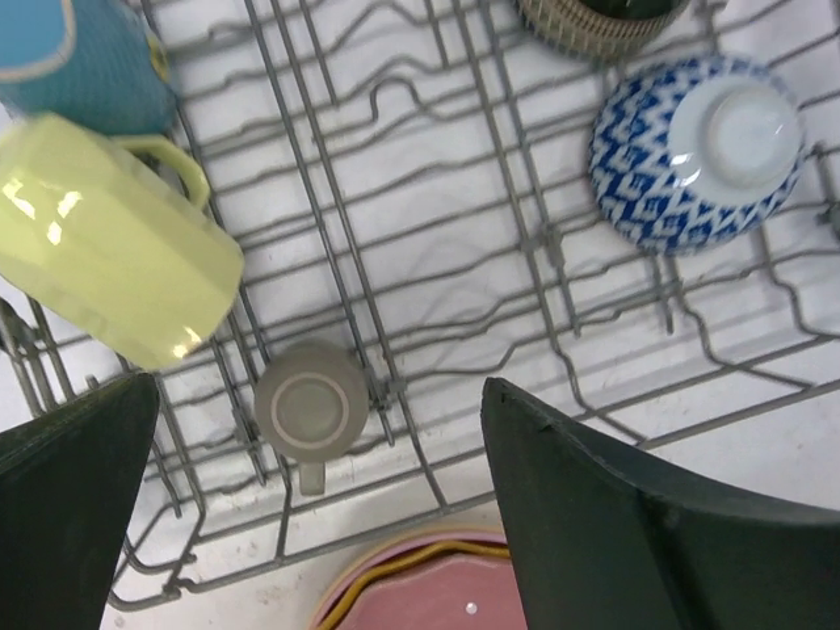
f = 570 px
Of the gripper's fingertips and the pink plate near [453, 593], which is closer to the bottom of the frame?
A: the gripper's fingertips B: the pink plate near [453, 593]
B: the pink plate near [453, 593]
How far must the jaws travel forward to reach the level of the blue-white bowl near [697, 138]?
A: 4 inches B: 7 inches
B: 7 inches
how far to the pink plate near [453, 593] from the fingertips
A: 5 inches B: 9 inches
B: 9 inches
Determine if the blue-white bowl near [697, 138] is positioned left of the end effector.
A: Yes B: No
B: No
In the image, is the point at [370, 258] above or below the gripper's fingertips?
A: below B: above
B: above
